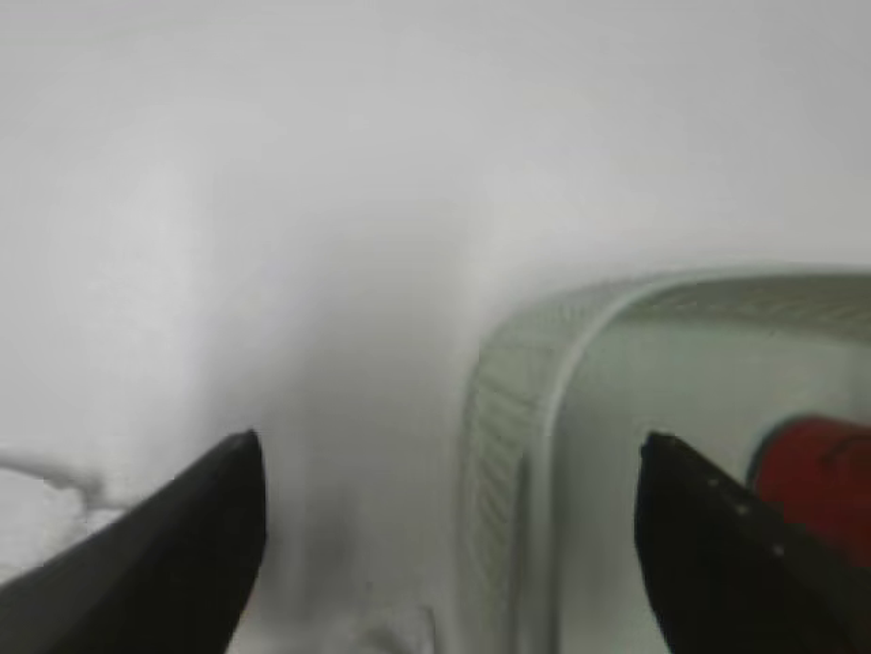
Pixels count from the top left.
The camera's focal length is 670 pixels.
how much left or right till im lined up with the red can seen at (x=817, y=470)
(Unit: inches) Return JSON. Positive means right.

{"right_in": 5.0}

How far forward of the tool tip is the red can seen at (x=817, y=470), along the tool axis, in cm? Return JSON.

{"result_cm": 9.6}

